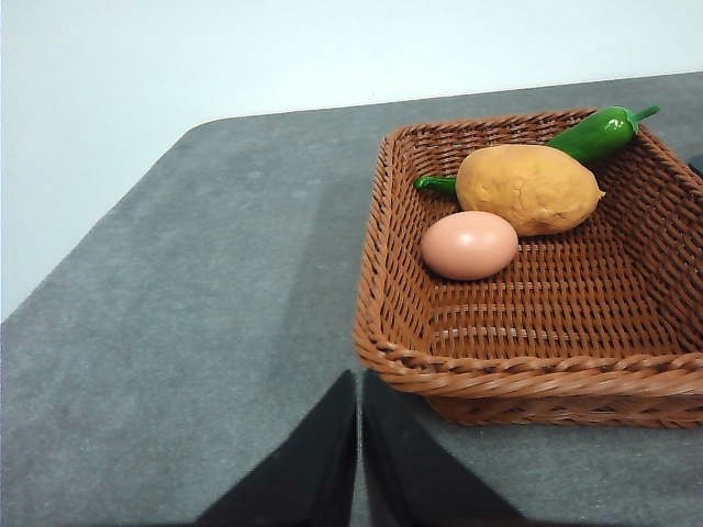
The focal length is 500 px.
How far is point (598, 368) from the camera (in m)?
0.19
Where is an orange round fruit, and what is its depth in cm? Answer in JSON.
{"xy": [526, 190], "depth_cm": 31.8}
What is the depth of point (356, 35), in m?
0.65
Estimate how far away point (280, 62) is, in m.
0.67
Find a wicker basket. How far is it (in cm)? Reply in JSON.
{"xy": [516, 379], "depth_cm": 18.7}
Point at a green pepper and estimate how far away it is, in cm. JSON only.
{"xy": [594, 134], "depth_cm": 35.7}
